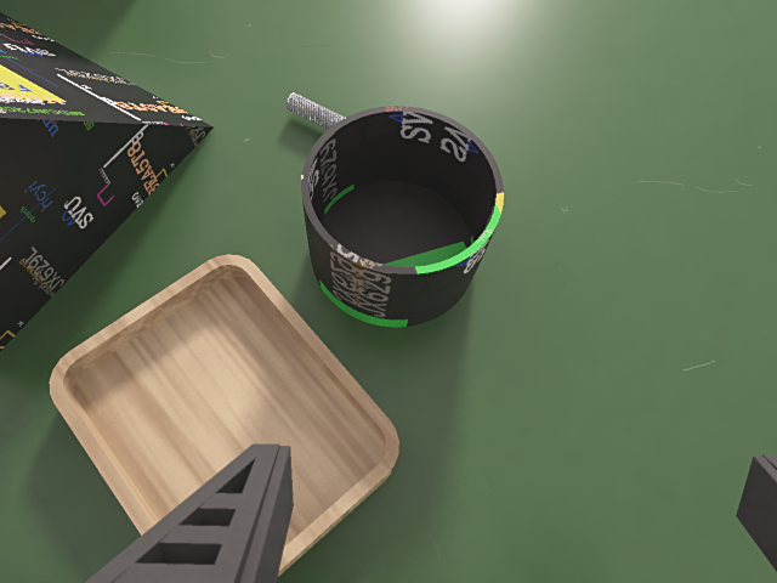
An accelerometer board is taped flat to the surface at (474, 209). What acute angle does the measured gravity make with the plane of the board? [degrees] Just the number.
1
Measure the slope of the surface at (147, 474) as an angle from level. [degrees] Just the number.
0
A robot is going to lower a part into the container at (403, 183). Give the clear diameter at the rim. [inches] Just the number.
1.9
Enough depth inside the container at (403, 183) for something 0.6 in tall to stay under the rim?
Yes
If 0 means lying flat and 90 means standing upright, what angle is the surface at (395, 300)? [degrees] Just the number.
89
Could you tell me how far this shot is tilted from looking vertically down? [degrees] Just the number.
26
